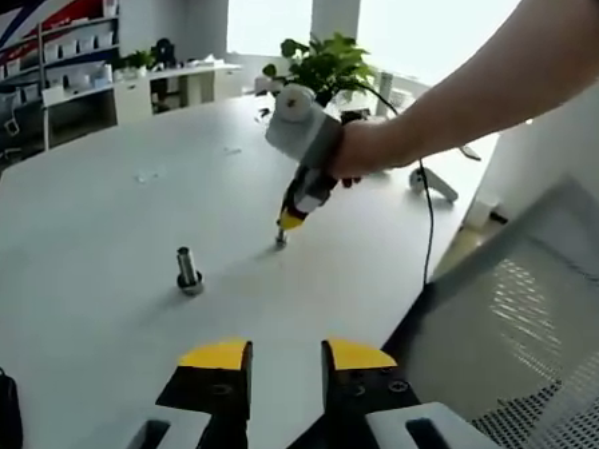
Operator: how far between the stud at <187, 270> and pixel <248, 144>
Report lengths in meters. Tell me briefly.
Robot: Best guess: 0.53 m.
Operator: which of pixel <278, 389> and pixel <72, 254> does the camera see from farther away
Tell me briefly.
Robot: I think pixel <72, 254>.
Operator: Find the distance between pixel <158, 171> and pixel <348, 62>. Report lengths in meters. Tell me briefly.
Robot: Around 0.77 m.
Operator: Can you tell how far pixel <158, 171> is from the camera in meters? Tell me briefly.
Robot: It's about 0.61 m away.
